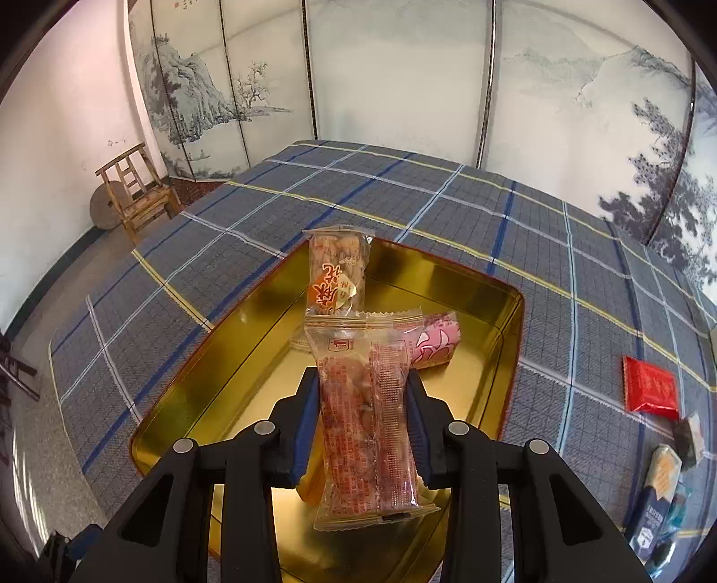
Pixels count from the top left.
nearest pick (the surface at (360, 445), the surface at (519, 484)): surface at (519, 484)
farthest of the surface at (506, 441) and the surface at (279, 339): surface at (279, 339)
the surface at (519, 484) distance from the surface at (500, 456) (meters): 0.011
